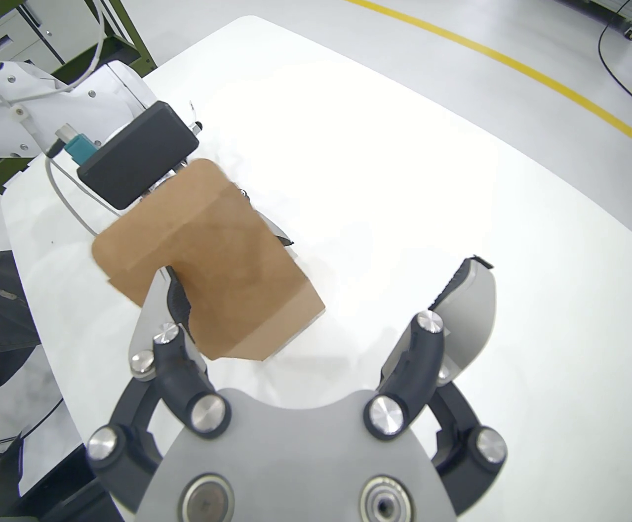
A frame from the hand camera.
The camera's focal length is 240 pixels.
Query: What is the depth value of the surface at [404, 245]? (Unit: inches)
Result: 10.3 in
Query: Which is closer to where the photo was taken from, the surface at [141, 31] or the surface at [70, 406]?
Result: the surface at [70, 406]
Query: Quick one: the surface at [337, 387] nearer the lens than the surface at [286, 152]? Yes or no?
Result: yes
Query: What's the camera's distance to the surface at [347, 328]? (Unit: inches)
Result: 9.5 in
